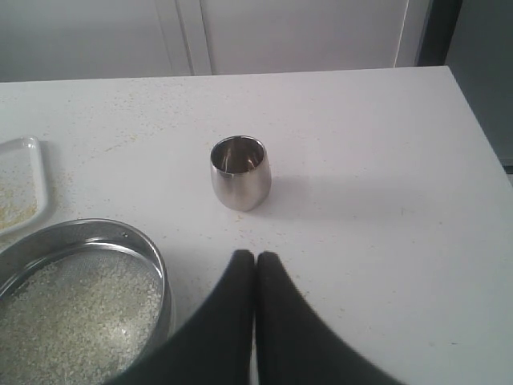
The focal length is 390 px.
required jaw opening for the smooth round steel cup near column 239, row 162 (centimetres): 6.9
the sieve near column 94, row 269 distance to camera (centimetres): 46.0
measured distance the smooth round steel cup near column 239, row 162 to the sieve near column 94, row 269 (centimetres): 21.1
